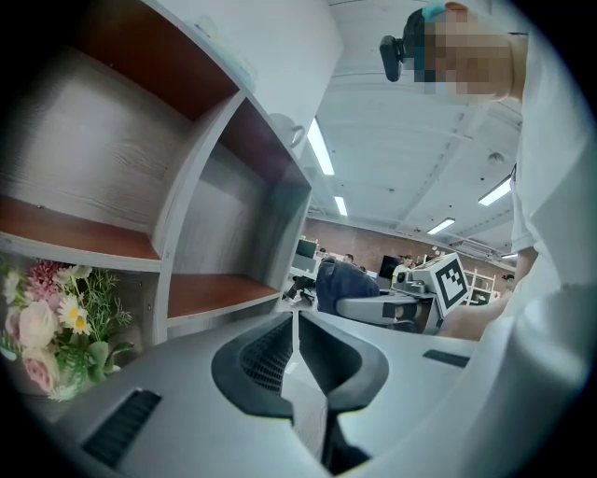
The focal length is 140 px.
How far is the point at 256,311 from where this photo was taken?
334 millimetres

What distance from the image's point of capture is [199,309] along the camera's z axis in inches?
5.96

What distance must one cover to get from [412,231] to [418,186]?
215.9 centimetres

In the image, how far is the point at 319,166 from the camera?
8.810ft

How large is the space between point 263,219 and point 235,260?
12.9 cm

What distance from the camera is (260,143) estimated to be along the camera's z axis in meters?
0.204

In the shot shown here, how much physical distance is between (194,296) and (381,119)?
224.7cm

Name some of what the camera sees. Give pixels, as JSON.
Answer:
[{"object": "flowers", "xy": [47, 327]}]

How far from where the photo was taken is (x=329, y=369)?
0.068 meters

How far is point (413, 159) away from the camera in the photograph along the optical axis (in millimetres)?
1604

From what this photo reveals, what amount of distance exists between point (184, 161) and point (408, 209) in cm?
422.1

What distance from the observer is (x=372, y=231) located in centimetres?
421.4

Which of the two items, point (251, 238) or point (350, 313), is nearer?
point (350, 313)

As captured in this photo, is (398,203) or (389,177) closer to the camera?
(389,177)

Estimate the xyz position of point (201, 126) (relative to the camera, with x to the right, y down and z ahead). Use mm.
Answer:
(-117, -141, 125)

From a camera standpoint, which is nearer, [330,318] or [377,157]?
[330,318]

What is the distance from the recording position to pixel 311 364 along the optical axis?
3.30 inches

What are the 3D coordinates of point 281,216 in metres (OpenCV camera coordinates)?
(-0.040, -0.061, 0.354)
